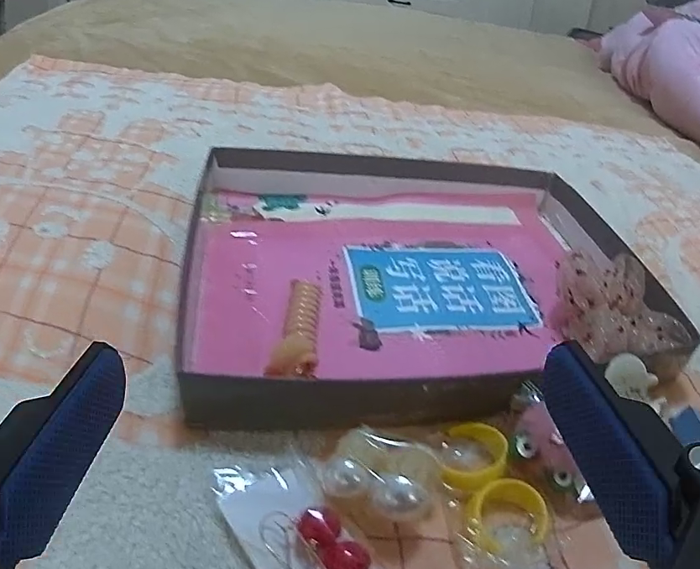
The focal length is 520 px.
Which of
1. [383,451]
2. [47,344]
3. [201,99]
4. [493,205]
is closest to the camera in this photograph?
[383,451]

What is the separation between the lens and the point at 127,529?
0.175 metres

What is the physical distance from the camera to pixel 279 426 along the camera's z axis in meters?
0.233

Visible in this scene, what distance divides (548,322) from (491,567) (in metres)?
0.184

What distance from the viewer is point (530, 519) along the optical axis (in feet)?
0.673

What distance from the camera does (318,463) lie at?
0.730ft

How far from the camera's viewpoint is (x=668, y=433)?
0.076 metres

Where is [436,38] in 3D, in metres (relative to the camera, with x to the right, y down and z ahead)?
(0.219, -0.601, 1.164)

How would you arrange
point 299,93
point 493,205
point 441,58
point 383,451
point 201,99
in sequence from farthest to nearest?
point 441,58 → point 299,93 → point 201,99 → point 493,205 → point 383,451

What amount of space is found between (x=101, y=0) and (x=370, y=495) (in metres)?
1.448

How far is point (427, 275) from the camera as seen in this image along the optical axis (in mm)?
345

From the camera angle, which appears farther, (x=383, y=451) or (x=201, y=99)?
(x=201, y=99)

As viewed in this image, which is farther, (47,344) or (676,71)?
(676,71)

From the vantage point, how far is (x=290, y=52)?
0.813 metres

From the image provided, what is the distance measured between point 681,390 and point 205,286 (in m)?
0.314

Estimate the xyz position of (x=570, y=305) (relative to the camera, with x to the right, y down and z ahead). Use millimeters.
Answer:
(143, 17, 315)

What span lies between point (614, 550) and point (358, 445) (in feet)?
0.432

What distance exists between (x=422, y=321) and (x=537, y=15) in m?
2.881

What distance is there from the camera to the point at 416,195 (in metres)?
0.426

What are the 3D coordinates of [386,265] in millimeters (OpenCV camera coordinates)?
(24, -13, 348)

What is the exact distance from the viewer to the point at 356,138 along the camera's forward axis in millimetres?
522

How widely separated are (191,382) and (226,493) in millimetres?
49

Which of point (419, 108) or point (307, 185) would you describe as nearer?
point (307, 185)
